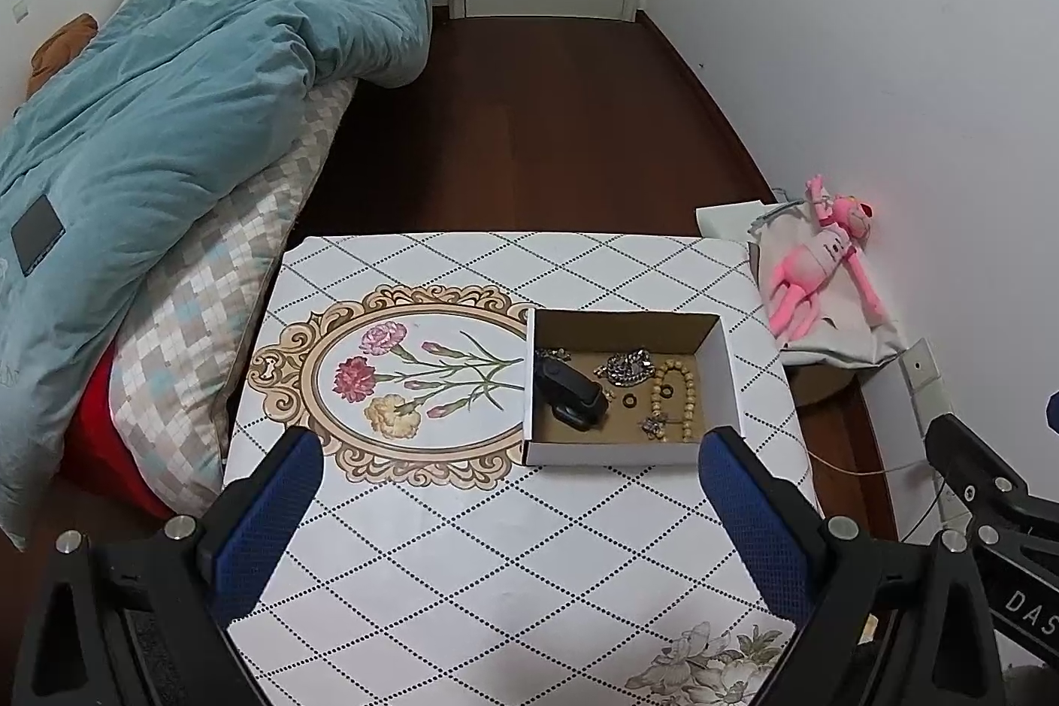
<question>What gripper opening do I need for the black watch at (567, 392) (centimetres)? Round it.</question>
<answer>Approximately 7 centimetres</answer>
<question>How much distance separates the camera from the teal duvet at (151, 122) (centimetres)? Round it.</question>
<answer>Approximately 41 centimetres</answer>
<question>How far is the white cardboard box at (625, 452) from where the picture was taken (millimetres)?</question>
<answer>Approximately 341 millimetres</answer>
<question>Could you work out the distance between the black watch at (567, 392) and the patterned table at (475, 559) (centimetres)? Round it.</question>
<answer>Approximately 16 centimetres</answer>
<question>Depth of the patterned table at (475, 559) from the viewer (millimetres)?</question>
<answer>Approximately 335 millimetres</answer>
